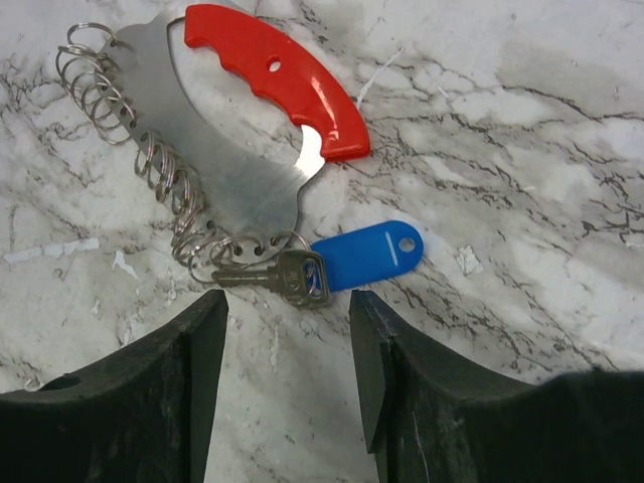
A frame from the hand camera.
1. what depth is the red grip @ (x=277, y=75) at
1. 8.8 centimeters
2. 19.3 centimeters
2. 19.3 centimeters
2. What's the distance to the flat steel plate @ (x=221, y=171) from the camera position?
1. 12.5 centimeters
2. 19.9 centimeters
3. 7.9 centimeters
4. 5.0 centimeters
2. 19.9 centimeters
3. How far away does the blue tag @ (x=367, y=257) sit from the point where this was shot?
1. 10.4 centimeters
2. 17.1 centimeters
2. 17.1 centimeters
4. what depth is point (x=37, y=382) at
1. 95.5 centimeters
2. 10.0 centimeters
3. 21.2 centimeters
4. 45.0 centimeters
3. 21.2 centimeters
5. What's the distance to point (x=283, y=262) from the camera position?
1. 26.4 centimeters
2. 17.6 centimeters
2. 17.6 centimeters
6. distance camera point (x=643, y=86)
1. 16.1 centimeters
2. 7.8 centimeters
1. 16.1 centimeters
